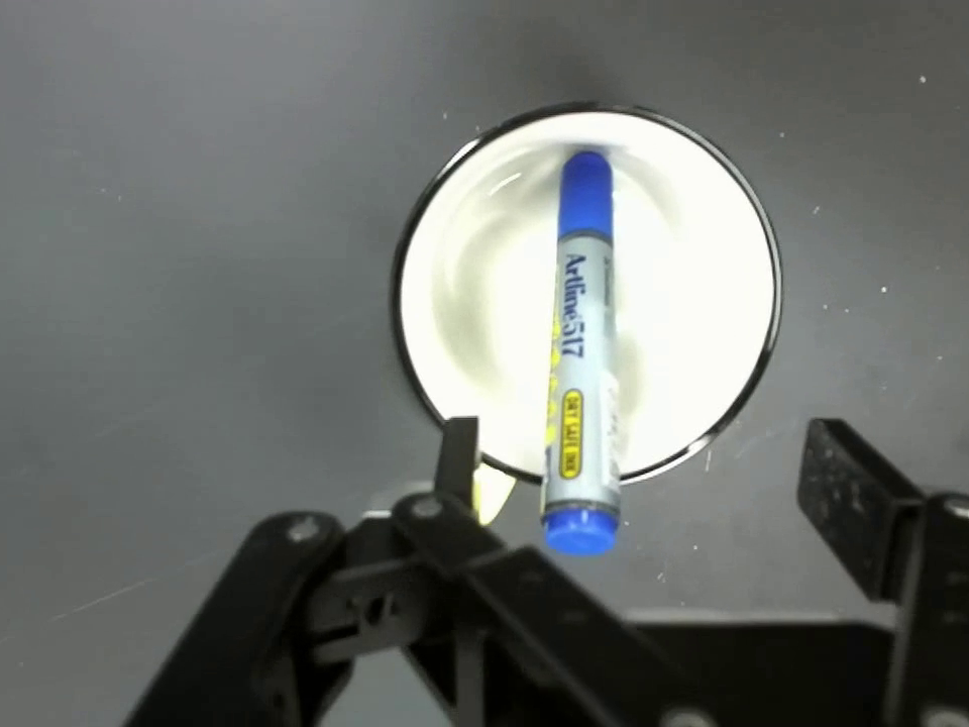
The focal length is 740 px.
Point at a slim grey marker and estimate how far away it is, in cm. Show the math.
Position in the image: (584, 348)
Opposite edges: (552, 352), (614, 354)
Size in the image = √((614 - 552)² + (354 - 352)²) = 62 px
Actual size ≈ 1.5 cm
Depth = focal length · actual size / size in the image = 740 · 1.5 / 62 = 17.9 cm
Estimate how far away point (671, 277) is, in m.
0.186
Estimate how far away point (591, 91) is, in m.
0.249
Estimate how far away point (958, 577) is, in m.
0.095
